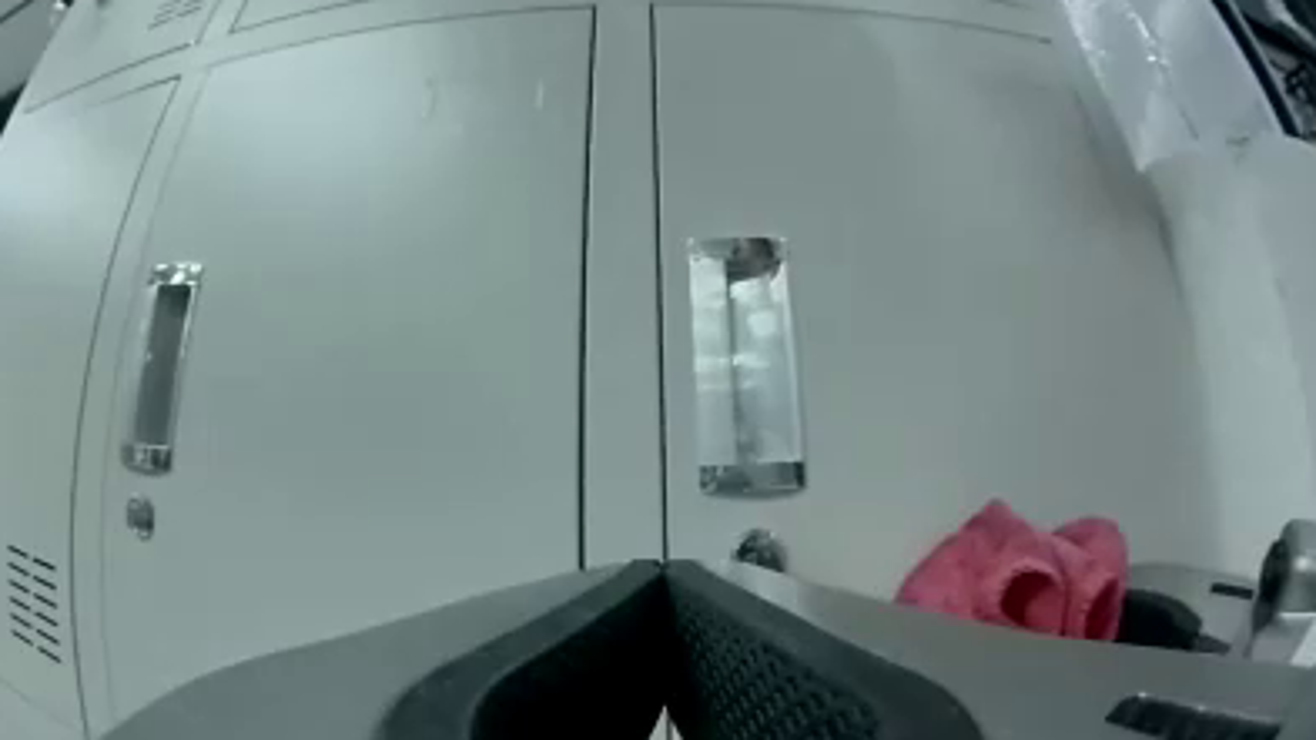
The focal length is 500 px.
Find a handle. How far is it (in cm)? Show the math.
Location: (738, 356)
Edge pixels: (735, 240), (753, 494)
Apparent span = √((753 − 735)² + (494 − 240)²) = 255 px
Physical span ≈ 10.4 cm
Depth = focal length × physical span ÷ apparent span = 500 × 10.4 ÷ 255 = 20.4 cm
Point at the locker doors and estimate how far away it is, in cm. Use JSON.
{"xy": [403, 336], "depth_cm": 20.3}
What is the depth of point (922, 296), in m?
0.207
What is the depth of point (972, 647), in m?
0.065
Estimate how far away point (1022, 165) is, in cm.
22.7
